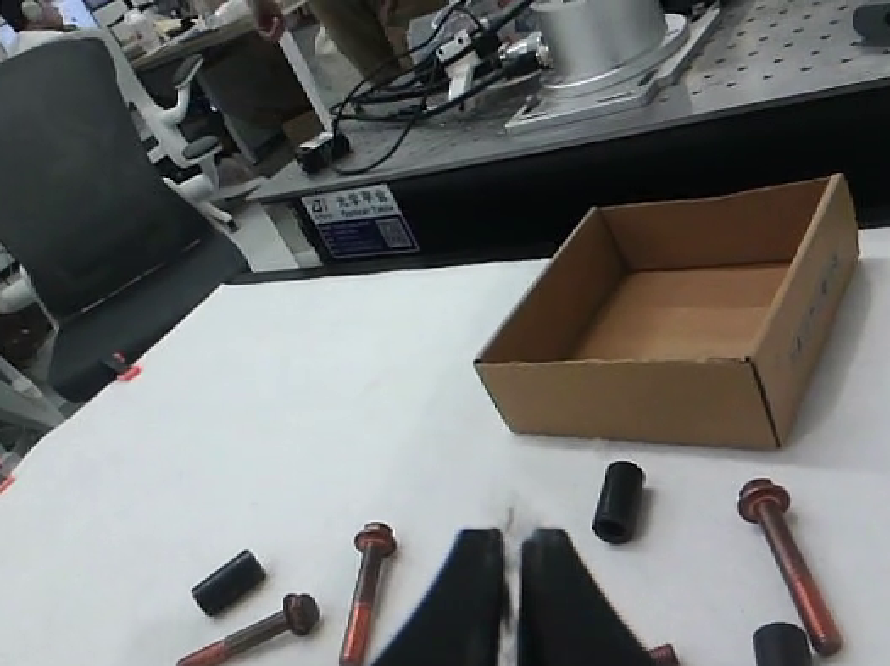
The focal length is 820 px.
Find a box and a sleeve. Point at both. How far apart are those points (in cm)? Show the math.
Box: at (634, 402), depth ~ 38.3 cm
Sleeve: at (617, 504), depth ~ 35.4 cm
Offset across the image ~ 4.4 cm
Depth offset = 38.3 - 35.4 = 2.9 cm
Total distance = sqrt(offset across the image**2 + depth offset**2) = sqrt(4.4**2 + 2.9**2) = 5.3 cm
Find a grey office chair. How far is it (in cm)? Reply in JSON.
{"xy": [77, 172], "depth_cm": 185.8}
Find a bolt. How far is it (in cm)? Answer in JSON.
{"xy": [787, 565], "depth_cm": 30.3}
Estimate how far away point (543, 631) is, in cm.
9.1
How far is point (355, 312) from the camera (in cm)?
66.1
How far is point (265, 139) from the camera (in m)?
3.781
